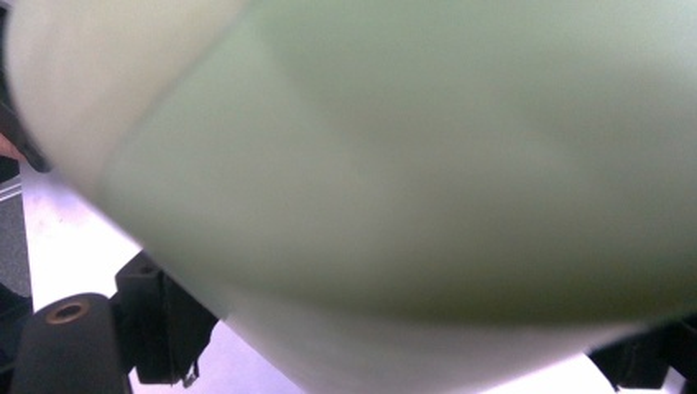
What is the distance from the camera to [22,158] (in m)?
0.245

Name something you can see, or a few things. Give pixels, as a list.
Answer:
- pale green pump bottle [411,163]

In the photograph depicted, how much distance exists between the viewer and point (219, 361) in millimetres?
196

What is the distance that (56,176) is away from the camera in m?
0.275

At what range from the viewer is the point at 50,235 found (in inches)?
9.65

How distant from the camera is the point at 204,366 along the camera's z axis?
196mm

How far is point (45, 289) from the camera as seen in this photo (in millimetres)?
223

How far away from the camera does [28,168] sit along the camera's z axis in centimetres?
27.9

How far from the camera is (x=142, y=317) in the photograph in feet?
0.210
